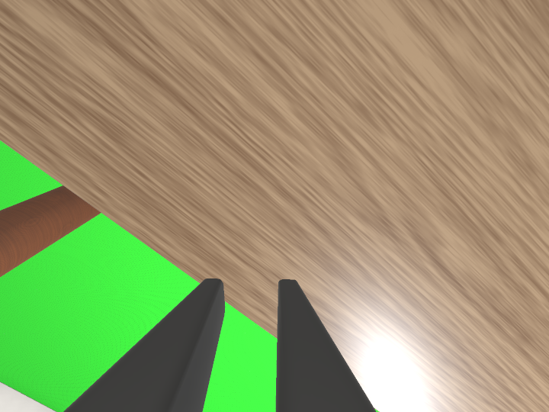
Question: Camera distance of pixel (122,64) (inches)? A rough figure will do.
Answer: 8 inches

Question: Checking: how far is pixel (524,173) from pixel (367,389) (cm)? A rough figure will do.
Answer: 24 centimetres

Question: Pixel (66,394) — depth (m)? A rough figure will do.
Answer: 1.40 metres

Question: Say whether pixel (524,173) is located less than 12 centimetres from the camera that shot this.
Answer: no

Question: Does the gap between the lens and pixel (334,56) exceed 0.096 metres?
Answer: yes

